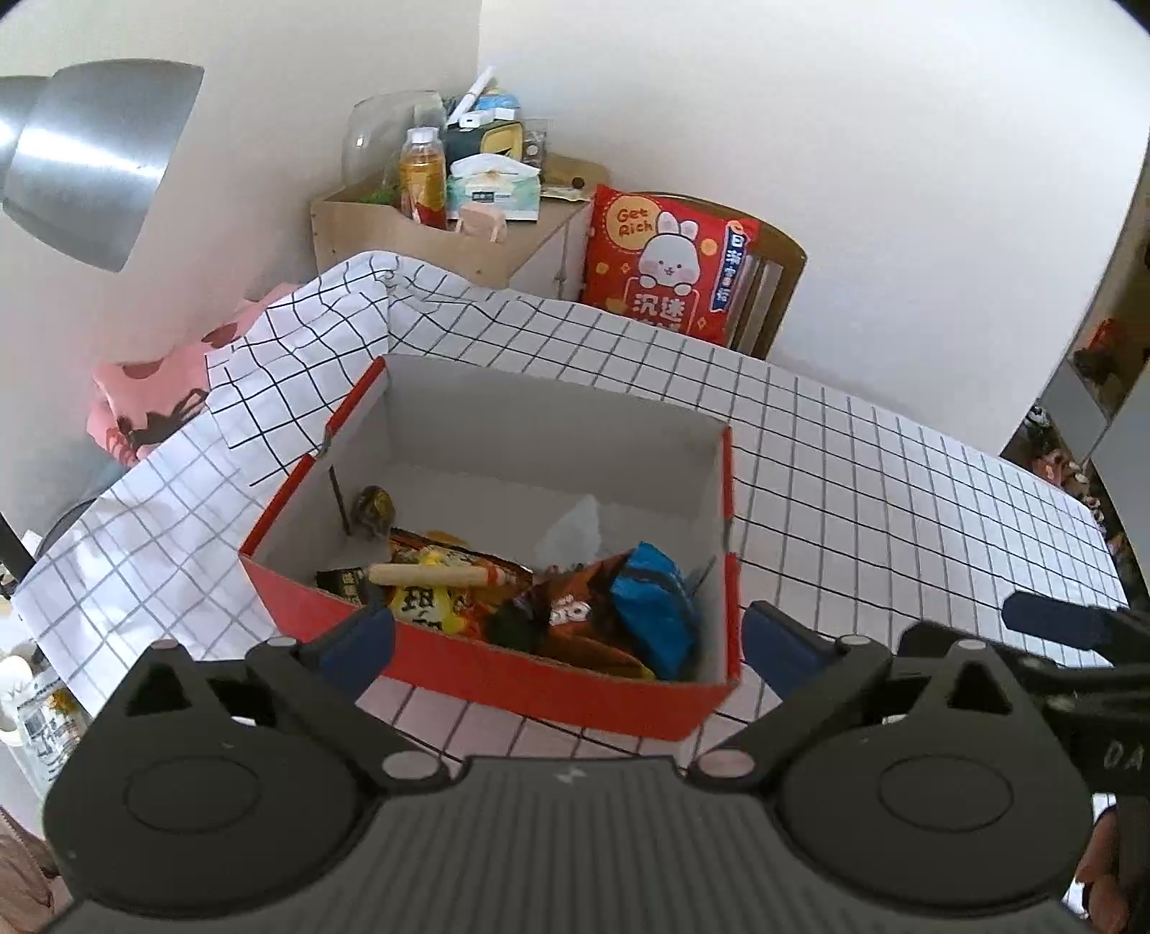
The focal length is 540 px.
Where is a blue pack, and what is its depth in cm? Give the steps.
Position in the image: (656, 611)
Endpoints: (630, 553), (683, 667)
Size in pixels = √((683 − 630)² + (667 − 553)²) = 126 px
True size ≈ 7.8 cm
Distance from the camera = focal length × true size / size in pixels = 540 × 7.8 / 126 = 33.4 cm
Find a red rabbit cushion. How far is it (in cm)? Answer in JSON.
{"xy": [665, 264], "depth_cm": 103.7}
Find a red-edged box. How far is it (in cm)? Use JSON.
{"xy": [481, 455], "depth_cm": 44.7}
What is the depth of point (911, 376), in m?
1.16
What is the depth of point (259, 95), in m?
0.49
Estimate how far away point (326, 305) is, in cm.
57.4
